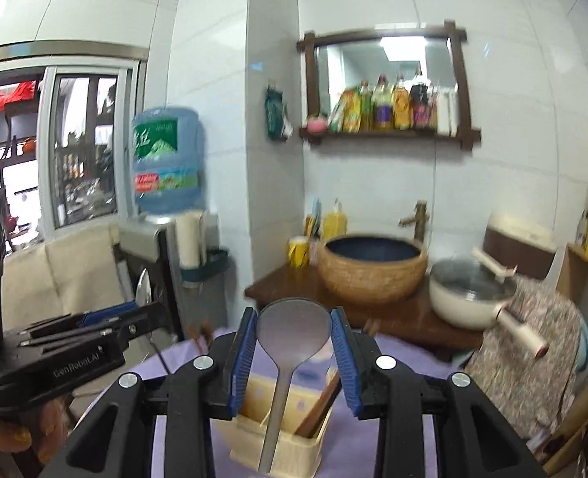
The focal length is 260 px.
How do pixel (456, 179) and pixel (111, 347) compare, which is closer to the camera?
pixel (111, 347)
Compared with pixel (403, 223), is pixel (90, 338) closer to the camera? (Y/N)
Y
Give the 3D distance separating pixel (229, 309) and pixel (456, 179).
1107 millimetres
